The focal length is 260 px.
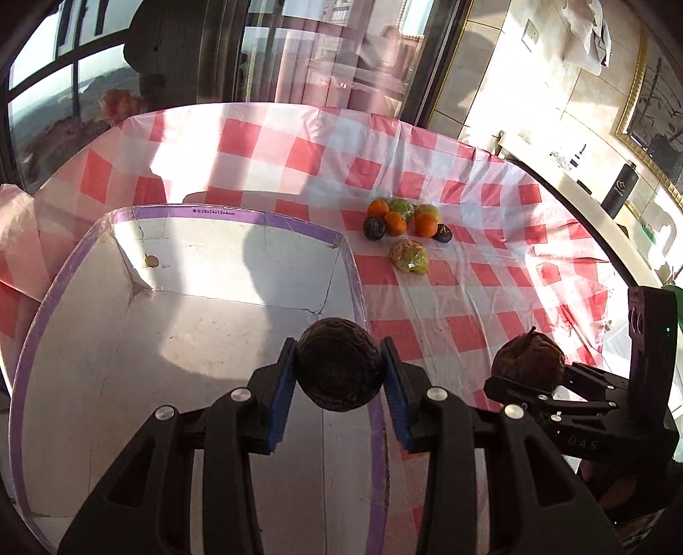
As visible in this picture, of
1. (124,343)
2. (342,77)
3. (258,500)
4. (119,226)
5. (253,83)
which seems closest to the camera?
(258,500)

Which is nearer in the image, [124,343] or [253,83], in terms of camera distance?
[124,343]

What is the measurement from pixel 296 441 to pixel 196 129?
41.3 centimetres

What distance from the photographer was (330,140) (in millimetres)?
380

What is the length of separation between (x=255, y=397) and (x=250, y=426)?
11 millimetres

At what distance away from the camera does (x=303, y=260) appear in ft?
0.80

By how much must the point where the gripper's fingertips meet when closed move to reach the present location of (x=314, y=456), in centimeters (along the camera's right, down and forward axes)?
(-2.3, 12.4, 6.9)

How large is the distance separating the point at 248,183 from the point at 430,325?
33.8cm

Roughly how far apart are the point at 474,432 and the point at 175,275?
29.6 centimetres

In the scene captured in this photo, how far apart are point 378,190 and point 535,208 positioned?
38.4 cm

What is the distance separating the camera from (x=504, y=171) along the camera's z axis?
0.49m

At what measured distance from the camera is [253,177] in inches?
14.77

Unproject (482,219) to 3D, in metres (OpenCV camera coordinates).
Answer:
(0.330, -0.142, 0.536)

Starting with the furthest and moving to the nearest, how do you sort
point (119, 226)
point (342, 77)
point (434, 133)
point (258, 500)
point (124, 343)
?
1. point (342, 77)
2. point (434, 133)
3. point (124, 343)
4. point (119, 226)
5. point (258, 500)

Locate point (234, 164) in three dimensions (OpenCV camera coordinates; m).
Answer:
(-0.162, -0.178, 0.352)

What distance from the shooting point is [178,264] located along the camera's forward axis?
0.24m

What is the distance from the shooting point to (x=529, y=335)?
16.4 centimetres

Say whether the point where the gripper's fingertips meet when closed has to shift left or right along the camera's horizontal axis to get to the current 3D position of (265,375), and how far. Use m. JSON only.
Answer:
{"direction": "left", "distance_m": 0.027}

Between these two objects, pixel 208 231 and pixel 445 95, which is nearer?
pixel 208 231

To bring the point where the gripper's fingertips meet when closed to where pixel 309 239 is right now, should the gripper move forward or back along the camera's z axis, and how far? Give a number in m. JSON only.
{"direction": "forward", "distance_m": 0.094}

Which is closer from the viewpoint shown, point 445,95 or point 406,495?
point 406,495

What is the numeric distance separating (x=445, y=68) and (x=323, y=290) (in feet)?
2.14

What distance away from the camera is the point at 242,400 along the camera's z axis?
0.239 ft

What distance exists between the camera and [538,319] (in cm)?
39.1

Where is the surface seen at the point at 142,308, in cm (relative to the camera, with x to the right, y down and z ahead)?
(-23.1, 3.2, 24.2)

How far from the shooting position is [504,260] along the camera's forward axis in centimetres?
48.7

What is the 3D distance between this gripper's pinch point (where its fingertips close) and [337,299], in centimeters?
9.6
